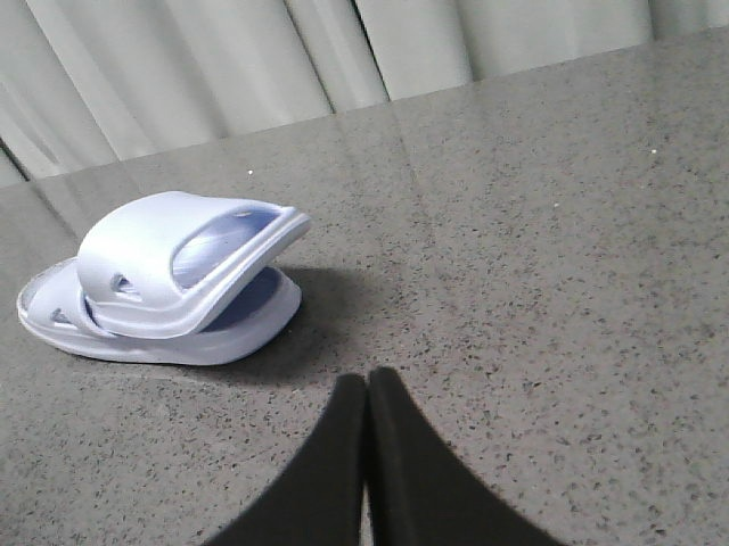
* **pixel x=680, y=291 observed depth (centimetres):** 26
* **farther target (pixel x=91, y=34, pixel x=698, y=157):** pixel x=91, y=34
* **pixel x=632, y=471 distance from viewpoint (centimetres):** 20
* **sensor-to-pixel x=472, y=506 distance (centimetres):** 7
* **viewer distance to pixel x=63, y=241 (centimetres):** 63
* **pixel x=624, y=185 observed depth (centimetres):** 34
